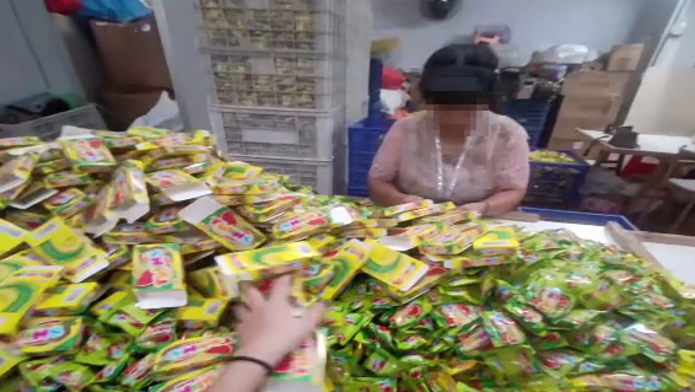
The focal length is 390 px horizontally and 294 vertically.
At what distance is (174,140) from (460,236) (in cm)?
54.5

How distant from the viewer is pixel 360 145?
2165 millimetres

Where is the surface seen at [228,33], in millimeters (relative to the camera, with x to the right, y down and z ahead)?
(-490, -875, 1823)

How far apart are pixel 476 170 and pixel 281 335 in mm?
952

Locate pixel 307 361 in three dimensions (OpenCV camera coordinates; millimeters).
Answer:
(-44, 236, 384)

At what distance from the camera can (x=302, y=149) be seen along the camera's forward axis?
2.089 meters

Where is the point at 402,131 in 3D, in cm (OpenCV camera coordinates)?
(17.2, -25.3, 124.7)

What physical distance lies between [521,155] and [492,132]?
126 millimetres

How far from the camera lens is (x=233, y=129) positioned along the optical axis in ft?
6.798

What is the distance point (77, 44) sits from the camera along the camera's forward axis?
2809 millimetres

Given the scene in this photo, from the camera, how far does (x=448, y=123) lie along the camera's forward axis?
115.5 centimetres

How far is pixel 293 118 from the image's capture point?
2.012m

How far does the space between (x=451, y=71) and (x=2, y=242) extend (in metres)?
0.950

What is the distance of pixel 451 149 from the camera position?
1.176 meters

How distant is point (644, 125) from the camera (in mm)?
4391

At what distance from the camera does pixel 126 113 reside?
2.876 metres
